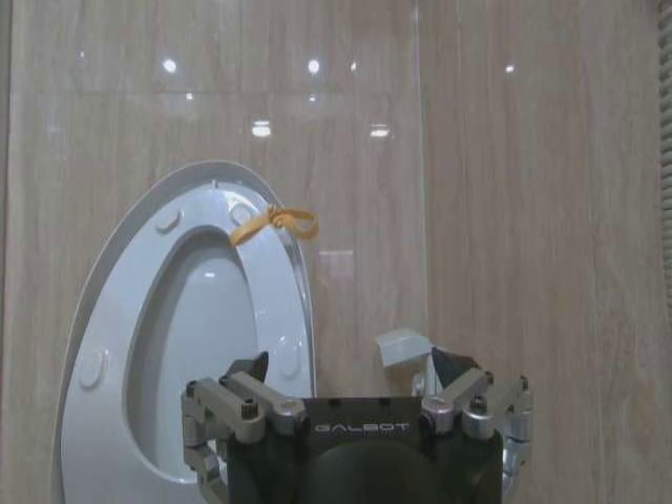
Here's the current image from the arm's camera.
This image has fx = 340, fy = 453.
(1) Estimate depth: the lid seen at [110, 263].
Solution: 604 mm
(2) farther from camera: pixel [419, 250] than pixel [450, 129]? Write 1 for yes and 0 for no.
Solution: 1
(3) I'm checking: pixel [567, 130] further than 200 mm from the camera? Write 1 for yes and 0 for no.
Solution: 1
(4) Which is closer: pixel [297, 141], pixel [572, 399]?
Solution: pixel [572, 399]
